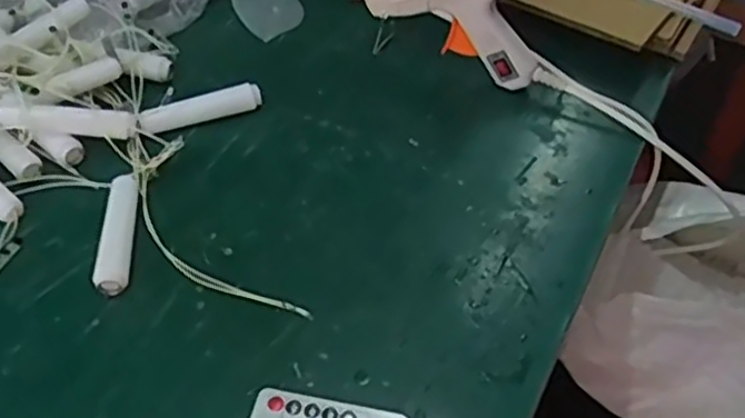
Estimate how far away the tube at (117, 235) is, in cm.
47.7
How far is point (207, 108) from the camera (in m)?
0.55
